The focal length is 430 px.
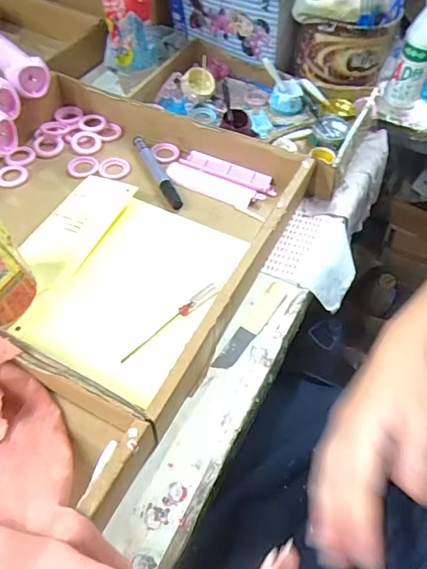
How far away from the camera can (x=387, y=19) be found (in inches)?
21.84

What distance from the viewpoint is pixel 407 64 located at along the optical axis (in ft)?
1.959

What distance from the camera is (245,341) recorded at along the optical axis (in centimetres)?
41.3

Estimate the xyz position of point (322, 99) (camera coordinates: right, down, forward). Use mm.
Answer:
(155, -262, 613)

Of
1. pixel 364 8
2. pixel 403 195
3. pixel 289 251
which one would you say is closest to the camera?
pixel 289 251

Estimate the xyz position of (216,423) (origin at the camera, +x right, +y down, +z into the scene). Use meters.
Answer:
(0.003, 0.118, 0.369)

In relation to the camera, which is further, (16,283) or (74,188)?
(74,188)

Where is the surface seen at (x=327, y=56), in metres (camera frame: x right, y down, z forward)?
(0.155, -0.307, 0.584)

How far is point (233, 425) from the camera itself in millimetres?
369

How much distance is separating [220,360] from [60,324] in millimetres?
157

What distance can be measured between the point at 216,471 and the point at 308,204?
323 millimetres

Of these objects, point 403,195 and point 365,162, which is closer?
point 365,162

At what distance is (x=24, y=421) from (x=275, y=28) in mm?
551

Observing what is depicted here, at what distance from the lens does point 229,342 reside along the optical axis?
1.353 ft

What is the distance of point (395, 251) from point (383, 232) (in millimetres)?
56

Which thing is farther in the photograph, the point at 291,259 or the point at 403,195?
the point at 403,195

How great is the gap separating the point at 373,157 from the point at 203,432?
1.392ft

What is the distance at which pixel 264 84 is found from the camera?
64.9cm

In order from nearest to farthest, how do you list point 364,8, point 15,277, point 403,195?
point 15,277 < point 364,8 < point 403,195

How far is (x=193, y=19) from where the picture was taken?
0.628 metres

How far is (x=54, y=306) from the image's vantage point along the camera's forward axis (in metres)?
0.428

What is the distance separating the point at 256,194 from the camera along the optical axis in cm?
50.8

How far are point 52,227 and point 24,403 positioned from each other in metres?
0.194
